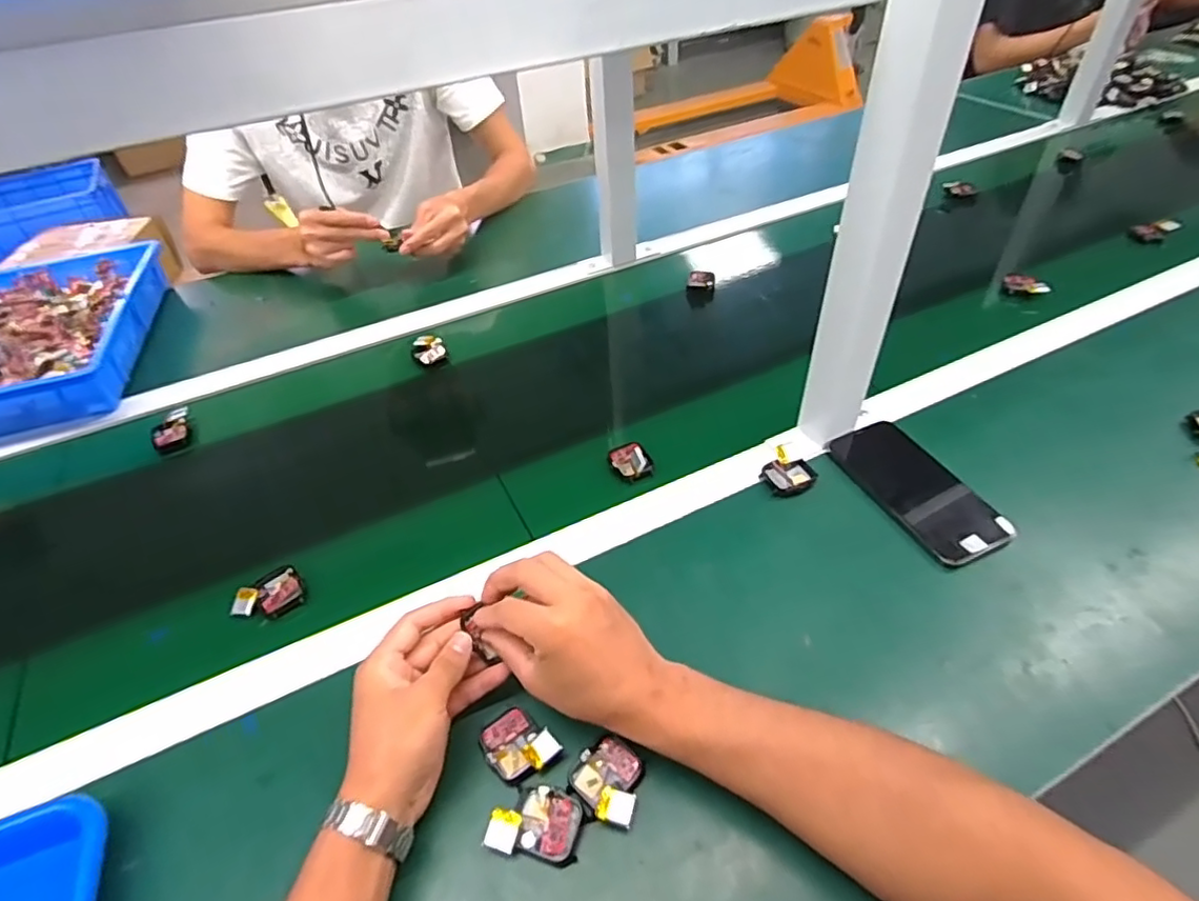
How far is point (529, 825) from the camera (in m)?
0.385
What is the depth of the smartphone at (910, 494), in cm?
57.1
